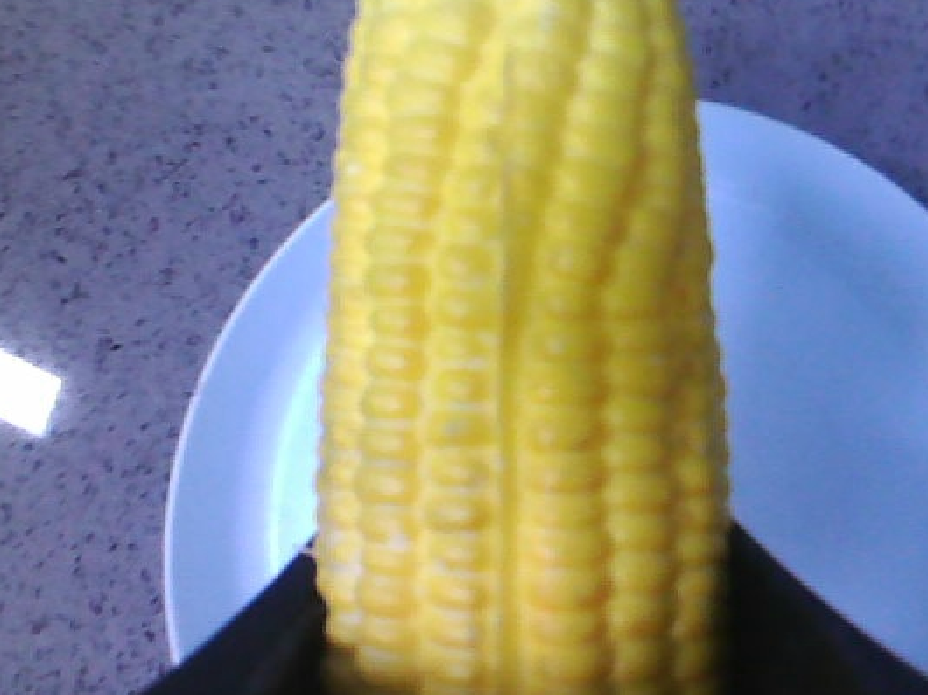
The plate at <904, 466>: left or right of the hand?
Easy: right.
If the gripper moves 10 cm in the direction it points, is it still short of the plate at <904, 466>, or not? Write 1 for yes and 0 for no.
0
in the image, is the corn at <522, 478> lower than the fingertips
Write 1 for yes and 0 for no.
0.
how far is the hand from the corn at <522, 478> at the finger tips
1.7 in away.
